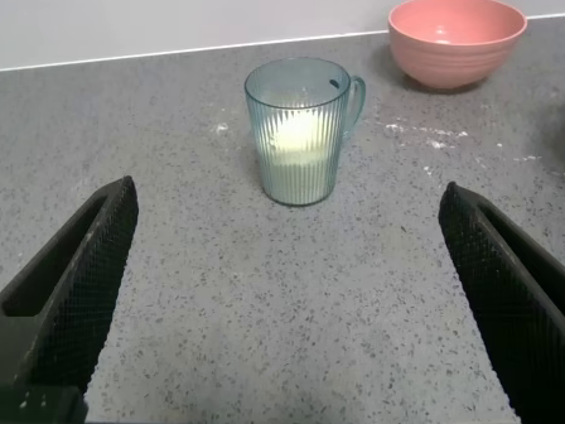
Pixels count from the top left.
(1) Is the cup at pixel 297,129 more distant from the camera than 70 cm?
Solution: No
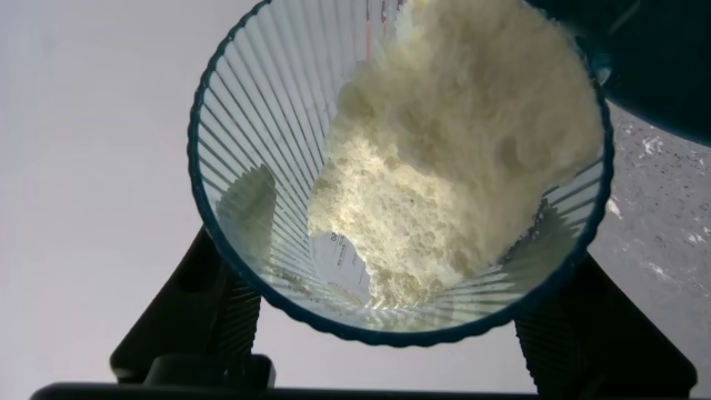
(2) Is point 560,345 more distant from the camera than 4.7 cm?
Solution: Yes
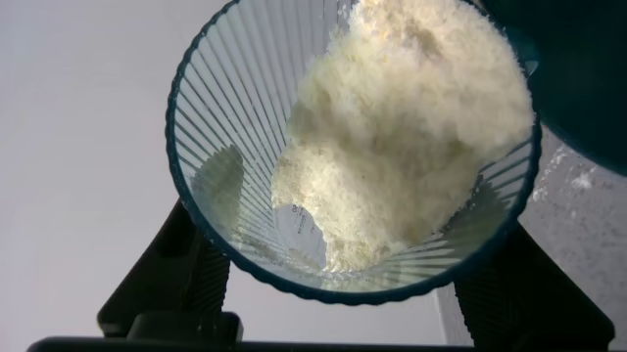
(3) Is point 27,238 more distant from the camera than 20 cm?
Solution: Yes
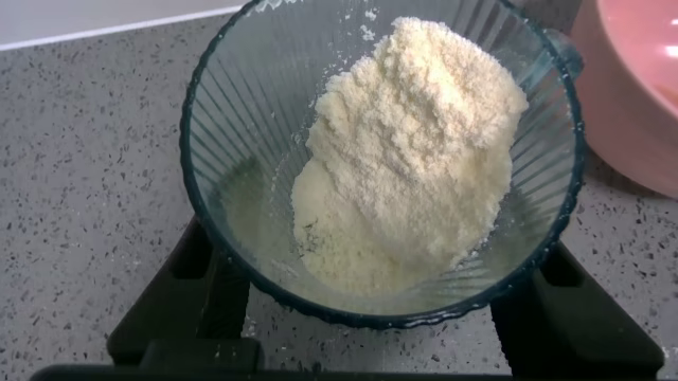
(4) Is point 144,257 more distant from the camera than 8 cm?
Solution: Yes
